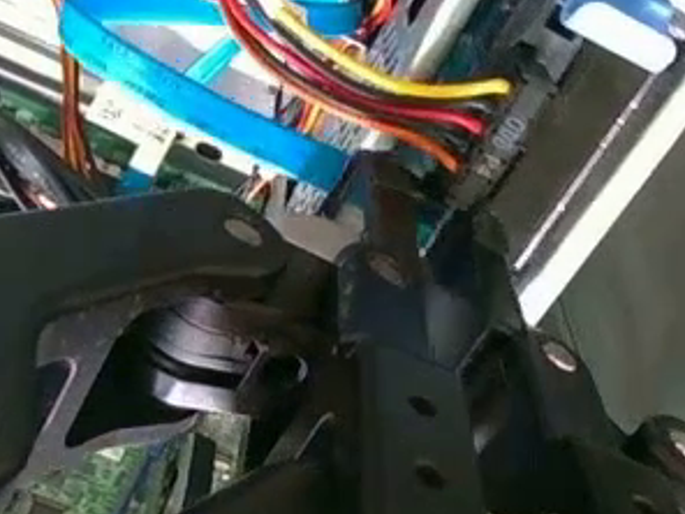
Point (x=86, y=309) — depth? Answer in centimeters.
8.7cm

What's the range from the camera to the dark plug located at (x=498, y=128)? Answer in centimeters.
14.3cm

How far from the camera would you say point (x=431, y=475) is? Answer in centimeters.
8.2cm

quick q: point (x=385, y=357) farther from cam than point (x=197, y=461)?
nope

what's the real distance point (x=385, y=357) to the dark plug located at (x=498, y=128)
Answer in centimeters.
6.0cm

